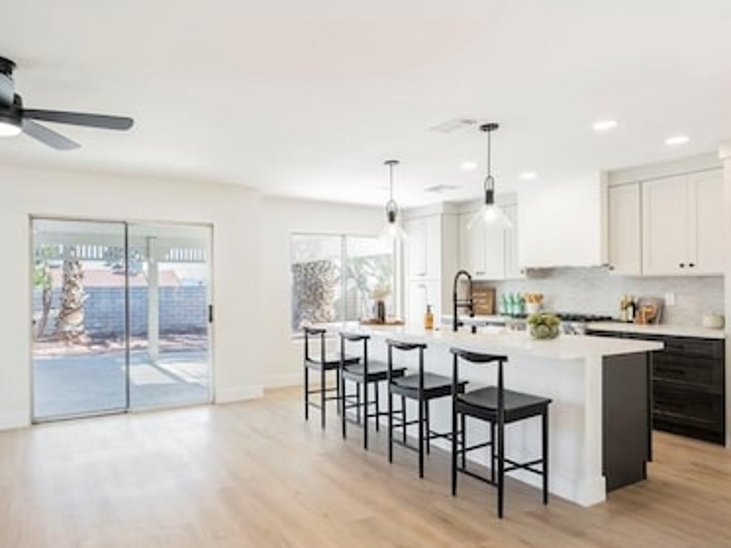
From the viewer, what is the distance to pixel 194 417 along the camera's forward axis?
5.11 metres

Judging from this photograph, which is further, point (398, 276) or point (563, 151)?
point (398, 276)

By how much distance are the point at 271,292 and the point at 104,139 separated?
3257 millimetres

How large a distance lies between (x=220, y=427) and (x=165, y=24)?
3.66 metres

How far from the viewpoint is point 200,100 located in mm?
3205

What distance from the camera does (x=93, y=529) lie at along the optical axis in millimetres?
2706

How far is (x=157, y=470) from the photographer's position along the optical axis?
364 centimetres

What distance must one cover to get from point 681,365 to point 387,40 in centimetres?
409

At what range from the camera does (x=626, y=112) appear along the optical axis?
3853 millimetres

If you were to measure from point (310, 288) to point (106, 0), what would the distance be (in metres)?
5.36

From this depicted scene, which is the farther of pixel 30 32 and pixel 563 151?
pixel 563 151

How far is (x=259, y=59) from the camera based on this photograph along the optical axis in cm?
268

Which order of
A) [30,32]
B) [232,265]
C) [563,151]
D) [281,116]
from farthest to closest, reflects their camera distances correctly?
[232,265] > [563,151] > [281,116] > [30,32]

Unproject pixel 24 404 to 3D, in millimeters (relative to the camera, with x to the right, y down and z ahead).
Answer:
(-3396, 1293, 4660)

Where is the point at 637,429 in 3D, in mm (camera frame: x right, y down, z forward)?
(1818, 1073, 3790)

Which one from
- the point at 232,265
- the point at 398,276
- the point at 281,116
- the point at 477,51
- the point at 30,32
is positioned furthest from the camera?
the point at 398,276

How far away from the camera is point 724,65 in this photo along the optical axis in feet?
10.2

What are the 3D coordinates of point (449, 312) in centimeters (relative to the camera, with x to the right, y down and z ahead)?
(111, 55, 747)

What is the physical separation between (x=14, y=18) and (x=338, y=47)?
1482mm

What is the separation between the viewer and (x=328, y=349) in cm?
727

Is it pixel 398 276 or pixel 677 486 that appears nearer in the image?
pixel 677 486

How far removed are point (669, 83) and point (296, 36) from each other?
227 cm

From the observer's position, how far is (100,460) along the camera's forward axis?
3.79 m
